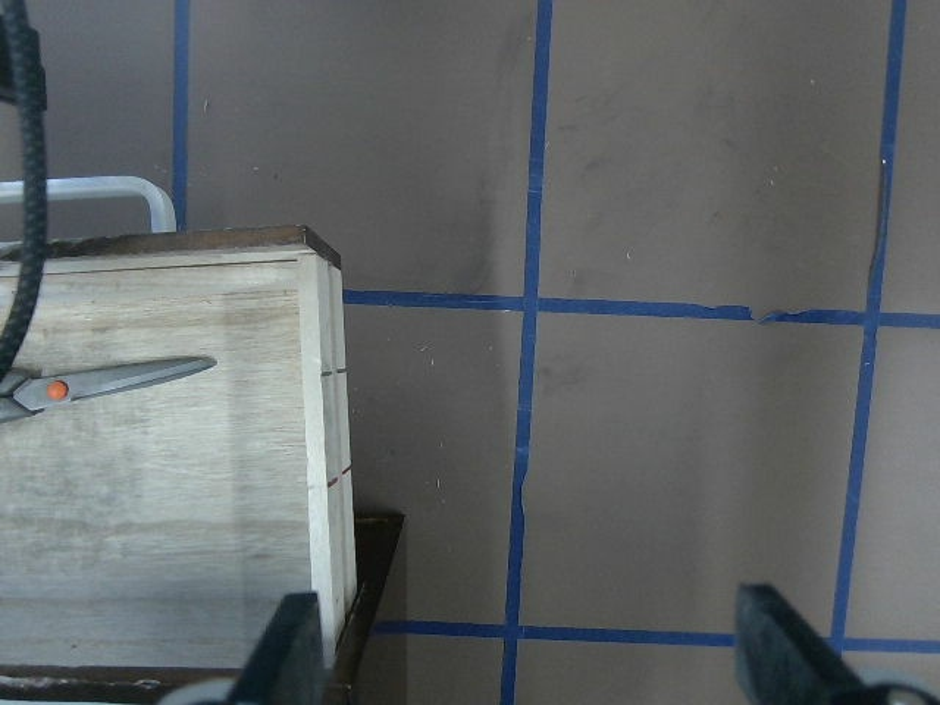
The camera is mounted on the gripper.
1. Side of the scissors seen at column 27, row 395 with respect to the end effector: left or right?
Left
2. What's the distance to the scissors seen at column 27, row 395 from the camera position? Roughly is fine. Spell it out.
Thirty-six centimetres
